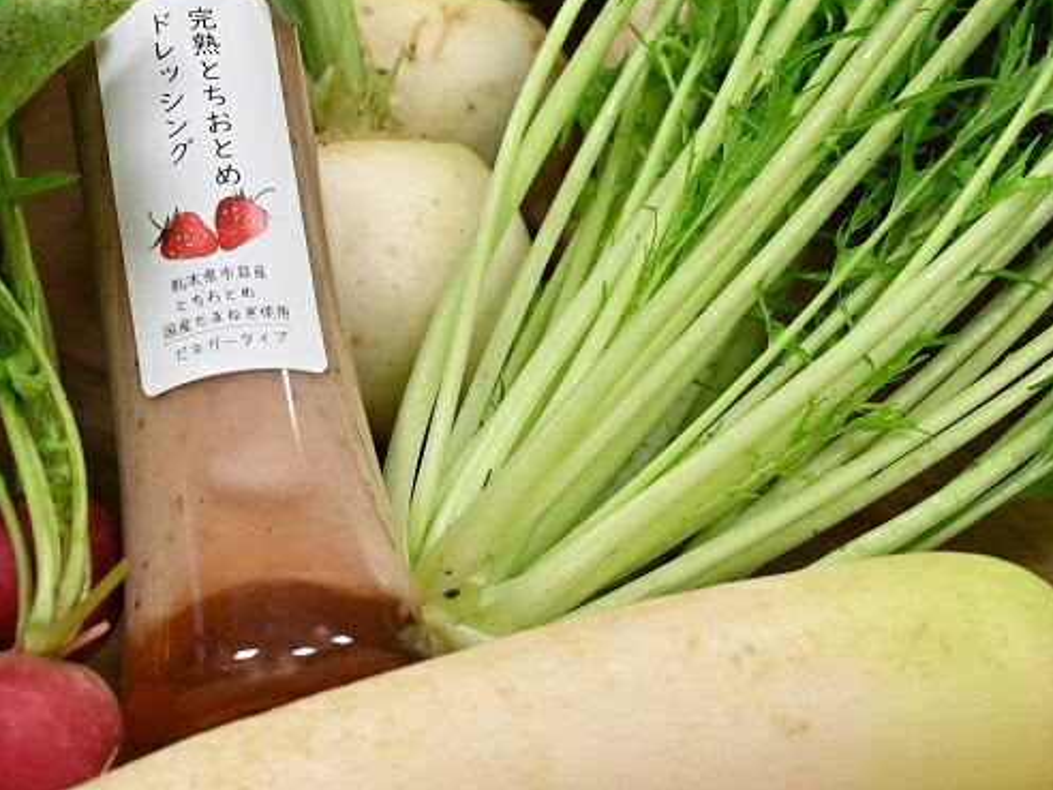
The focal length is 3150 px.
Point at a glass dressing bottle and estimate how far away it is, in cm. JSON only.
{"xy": [225, 317], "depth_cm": 66.0}
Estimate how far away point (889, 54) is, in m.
0.708
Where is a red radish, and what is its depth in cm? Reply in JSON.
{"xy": [13, 733], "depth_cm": 62.2}
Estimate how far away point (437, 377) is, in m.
0.725
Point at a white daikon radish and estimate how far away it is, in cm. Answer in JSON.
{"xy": [611, 761], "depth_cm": 61.9}
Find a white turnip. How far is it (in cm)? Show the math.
Pixel: (403, 249)
Opposite edges: (384, 435), (409, 138)
Size in the image = √((409 - 384)² + (435 - 138)²) = 298 px
True size ≈ 7.1 cm
Depth = focal length × true size / size in the image = 3150 × 7.1 / 298 = 75.1 cm
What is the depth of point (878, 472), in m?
0.693
